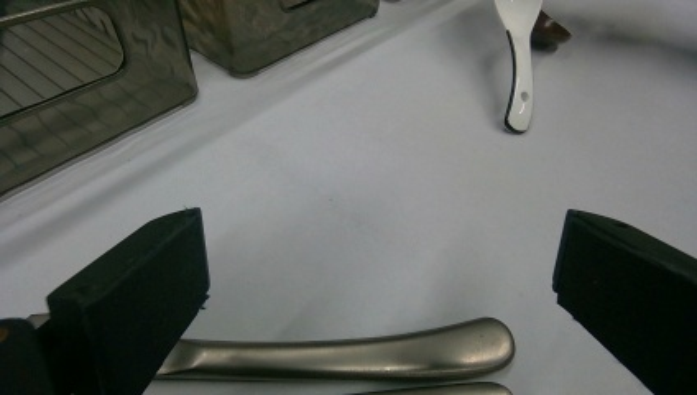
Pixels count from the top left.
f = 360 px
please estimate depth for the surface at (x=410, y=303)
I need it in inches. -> 5.4 in
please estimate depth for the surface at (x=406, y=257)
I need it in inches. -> 5.9 in
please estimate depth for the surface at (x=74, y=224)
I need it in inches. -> 5.6 in
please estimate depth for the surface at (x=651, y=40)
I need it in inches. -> 12.8 in
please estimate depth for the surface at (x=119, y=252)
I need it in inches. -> 2.6 in
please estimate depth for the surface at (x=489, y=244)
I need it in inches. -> 6.3 in
